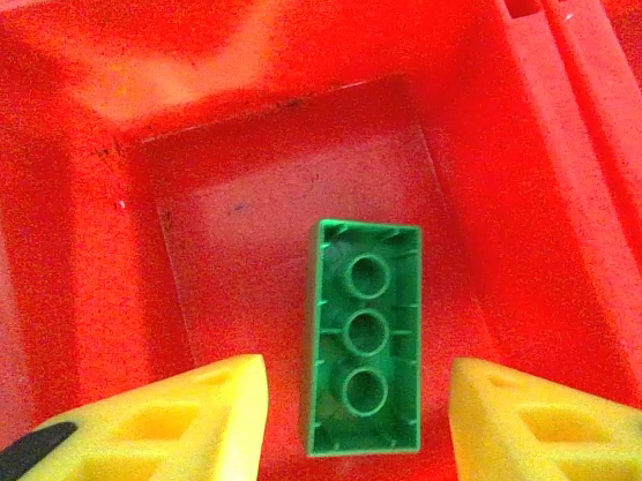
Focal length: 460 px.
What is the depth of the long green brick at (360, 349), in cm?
12.5
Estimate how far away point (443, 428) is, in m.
0.15
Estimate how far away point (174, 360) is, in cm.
13.6
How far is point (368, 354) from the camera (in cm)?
12.8
